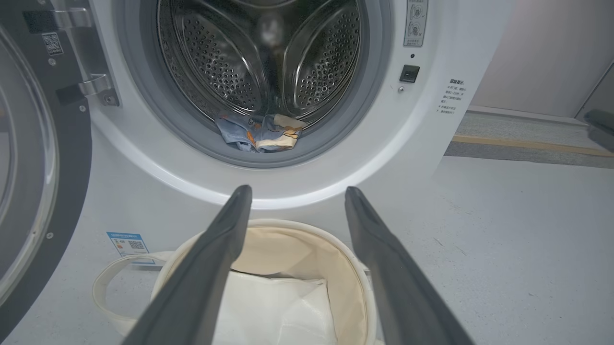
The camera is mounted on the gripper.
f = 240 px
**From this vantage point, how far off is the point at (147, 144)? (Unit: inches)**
14.0 inches

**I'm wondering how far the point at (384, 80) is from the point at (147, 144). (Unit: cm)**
36.0 centimeters

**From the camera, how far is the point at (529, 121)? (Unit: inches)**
54.5 inches

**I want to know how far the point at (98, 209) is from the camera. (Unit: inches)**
16.2 inches

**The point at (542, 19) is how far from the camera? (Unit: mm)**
1097 millimeters

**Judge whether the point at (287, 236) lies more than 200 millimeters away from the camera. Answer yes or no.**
yes

